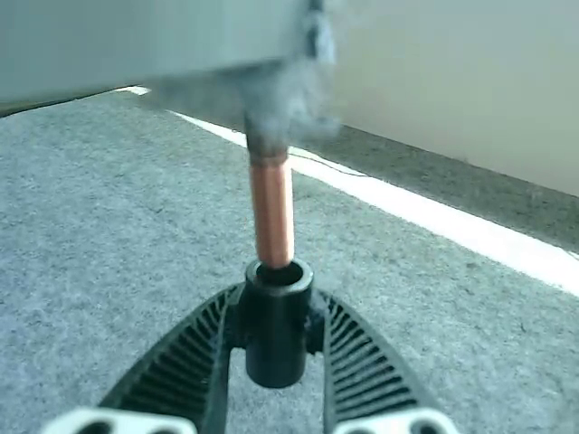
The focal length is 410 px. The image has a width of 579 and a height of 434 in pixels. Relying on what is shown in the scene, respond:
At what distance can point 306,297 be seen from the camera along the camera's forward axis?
11.1cm

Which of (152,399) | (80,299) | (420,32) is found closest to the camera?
(152,399)

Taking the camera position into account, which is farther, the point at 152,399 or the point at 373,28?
the point at 373,28

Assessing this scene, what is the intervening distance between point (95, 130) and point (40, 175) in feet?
0.401

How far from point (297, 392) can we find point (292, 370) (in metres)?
0.126

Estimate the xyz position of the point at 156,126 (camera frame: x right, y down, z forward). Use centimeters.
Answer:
(-19.2, -12.3, 55.0)

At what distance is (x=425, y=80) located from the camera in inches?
18.42

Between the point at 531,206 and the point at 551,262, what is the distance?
0.281ft

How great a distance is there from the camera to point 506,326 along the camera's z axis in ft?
0.902

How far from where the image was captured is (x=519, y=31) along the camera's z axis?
0.387 m

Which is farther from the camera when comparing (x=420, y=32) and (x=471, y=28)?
(x=420, y=32)

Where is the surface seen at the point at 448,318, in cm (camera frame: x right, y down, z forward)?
(10.1, 6.9, 27.9)

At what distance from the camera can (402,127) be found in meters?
0.514

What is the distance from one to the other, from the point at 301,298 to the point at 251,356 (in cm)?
2.5

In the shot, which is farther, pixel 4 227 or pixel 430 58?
pixel 430 58

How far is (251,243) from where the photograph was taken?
0.342 meters

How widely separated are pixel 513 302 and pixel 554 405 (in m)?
0.079

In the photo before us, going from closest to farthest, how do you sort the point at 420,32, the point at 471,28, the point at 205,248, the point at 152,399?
the point at 152,399, the point at 205,248, the point at 471,28, the point at 420,32

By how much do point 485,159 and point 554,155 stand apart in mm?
68

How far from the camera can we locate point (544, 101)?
0.400m

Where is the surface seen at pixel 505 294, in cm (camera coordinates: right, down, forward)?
(15.0, 5.6, 30.0)

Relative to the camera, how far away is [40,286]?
29.9 cm

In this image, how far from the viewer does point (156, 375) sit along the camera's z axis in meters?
0.085
